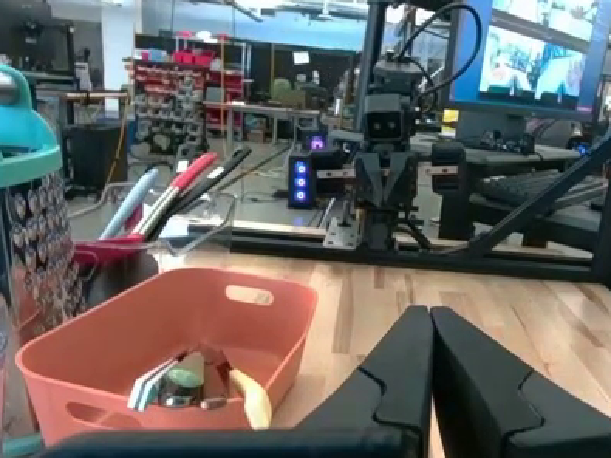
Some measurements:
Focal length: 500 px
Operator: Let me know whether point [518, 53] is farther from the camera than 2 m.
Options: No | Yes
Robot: No
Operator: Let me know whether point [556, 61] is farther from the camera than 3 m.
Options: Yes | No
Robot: No
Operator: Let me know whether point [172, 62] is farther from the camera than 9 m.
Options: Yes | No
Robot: No
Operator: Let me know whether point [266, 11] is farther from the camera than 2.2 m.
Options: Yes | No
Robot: Yes
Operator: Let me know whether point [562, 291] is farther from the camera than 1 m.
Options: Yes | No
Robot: No
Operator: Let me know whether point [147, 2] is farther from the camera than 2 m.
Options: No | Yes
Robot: Yes
